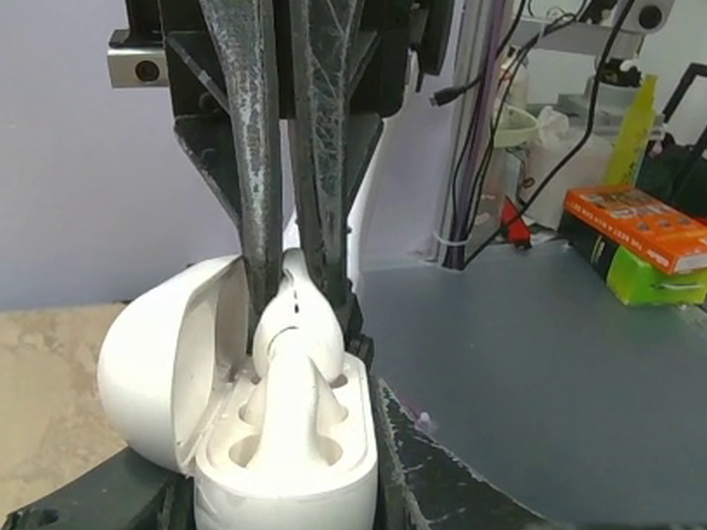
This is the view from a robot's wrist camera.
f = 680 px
What's the distance to the surface at (110, 99) from the camera position?
A) 24.9 inches B) 39.0 inches
A)
What's the distance to the surface at (650, 246) from the camera position?
A) 55.3 inches B) 29.0 inches
B)
What's the distance to the surface at (555, 170) from the camera position?
A) 52.6 inches B) 34.0 inches C) 81.3 inches
B)
What's the distance to the surface at (47, 203) from the camera position?
A) 25.9 inches B) 14.6 inches C) 8.2 inches D) 46.0 inches
A)
What's the distance to the surface at (177, 400) from the camera position?
A) 3.4 inches B) 6.6 inches
A)
What's the distance to the surface at (473, 293) from the camera position?
A) 29.8 inches B) 15.2 inches C) 58.4 inches
A)
Quick sanity check: the surface at (6, 222) more than 39 inches out from the camera?
A) No B) Yes
A)
